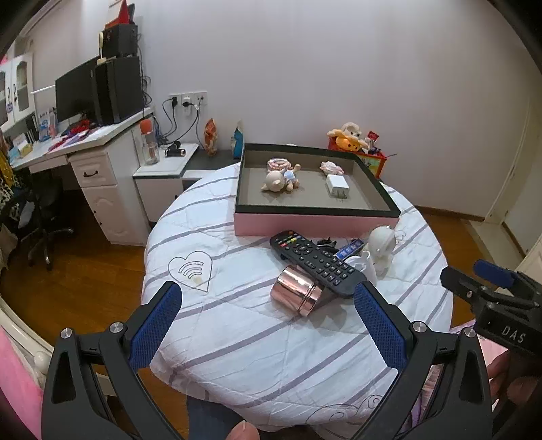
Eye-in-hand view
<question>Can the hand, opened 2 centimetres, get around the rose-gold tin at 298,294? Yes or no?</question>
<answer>No</answer>
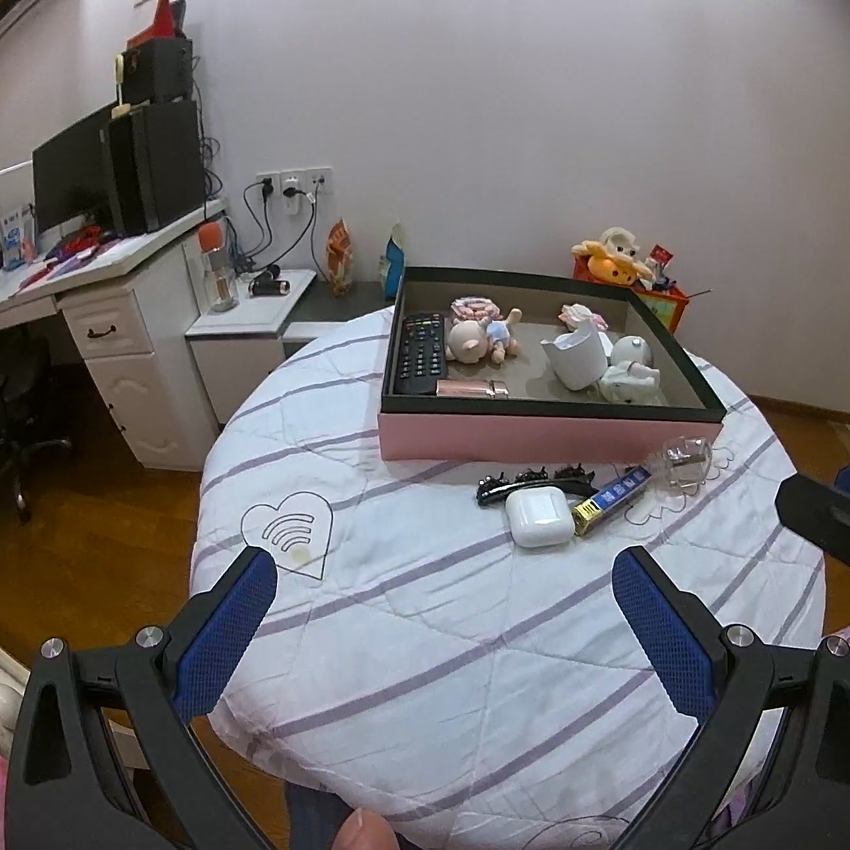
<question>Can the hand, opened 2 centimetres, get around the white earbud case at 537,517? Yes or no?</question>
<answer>No</answer>
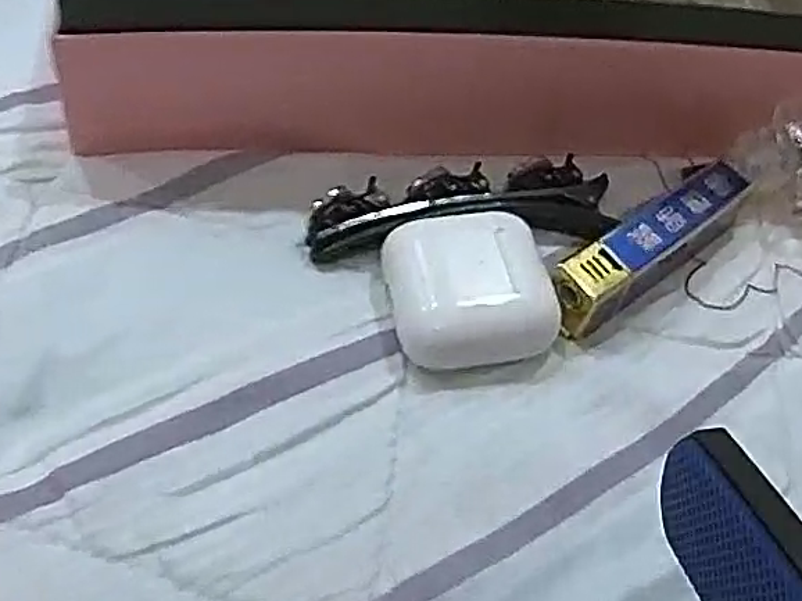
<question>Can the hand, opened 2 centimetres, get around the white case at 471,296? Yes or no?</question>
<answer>No</answer>
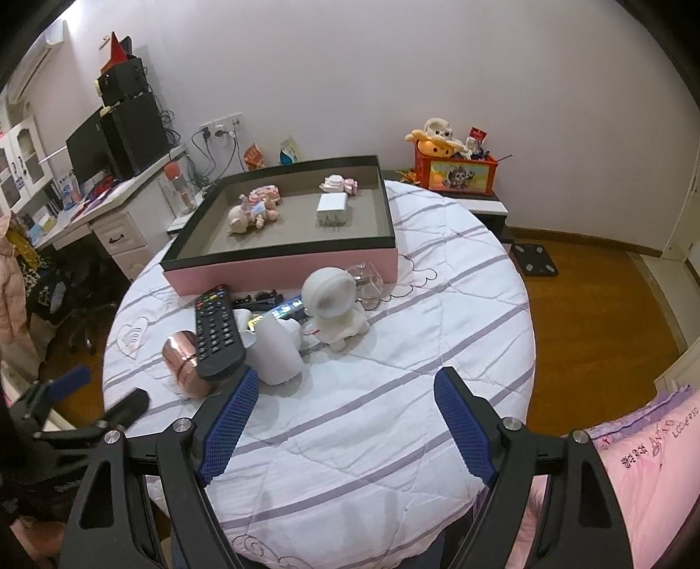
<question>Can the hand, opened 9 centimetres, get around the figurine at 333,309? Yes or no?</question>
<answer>Yes</answer>
